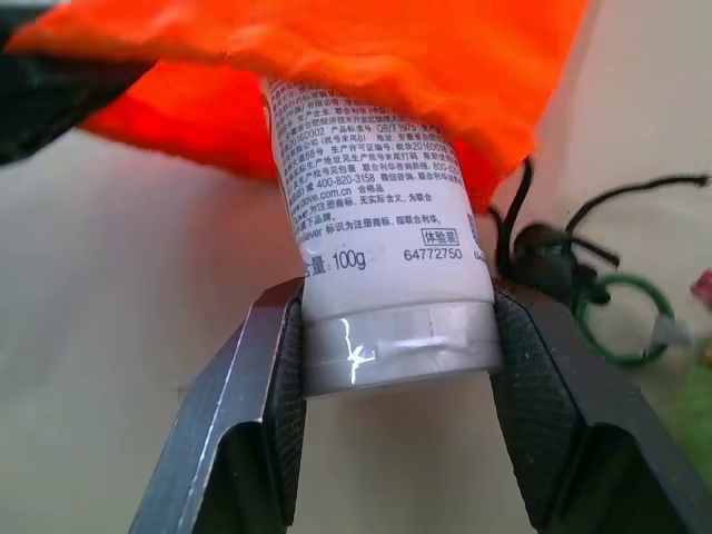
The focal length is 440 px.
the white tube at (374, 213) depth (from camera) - 7.9 cm
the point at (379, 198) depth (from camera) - 8.0 cm
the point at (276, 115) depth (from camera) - 9.6 cm
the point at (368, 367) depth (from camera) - 7.0 cm
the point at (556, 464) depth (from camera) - 6.1 cm
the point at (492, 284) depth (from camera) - 8.6 cm
